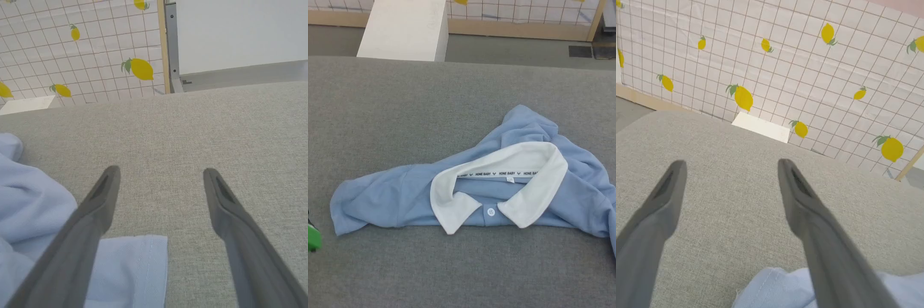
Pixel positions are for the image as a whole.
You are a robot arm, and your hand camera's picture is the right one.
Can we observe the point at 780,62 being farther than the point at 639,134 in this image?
Yes

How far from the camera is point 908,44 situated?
749mm

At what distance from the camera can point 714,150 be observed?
1.161ft

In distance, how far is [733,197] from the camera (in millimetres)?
286

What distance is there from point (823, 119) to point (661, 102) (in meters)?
0.687

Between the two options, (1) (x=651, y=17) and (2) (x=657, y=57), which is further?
(2) (x=657, y=57)

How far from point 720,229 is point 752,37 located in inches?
28.27

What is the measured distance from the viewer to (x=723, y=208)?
0.883 feet

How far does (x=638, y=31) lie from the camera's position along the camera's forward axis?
2.637ft

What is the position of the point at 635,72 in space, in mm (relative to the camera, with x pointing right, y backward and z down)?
(-575, -901, -357)

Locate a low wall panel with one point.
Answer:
[781, 64]

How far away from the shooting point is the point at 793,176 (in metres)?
0.097

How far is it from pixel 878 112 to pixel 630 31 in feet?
3.193

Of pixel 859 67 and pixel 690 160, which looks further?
pixel 859 67

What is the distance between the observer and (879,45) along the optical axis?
758 millimetres

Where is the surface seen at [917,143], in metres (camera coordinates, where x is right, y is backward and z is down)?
(0.514, -0.914, -0.038)

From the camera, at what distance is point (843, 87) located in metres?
0.841

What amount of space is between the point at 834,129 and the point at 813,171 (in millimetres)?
580
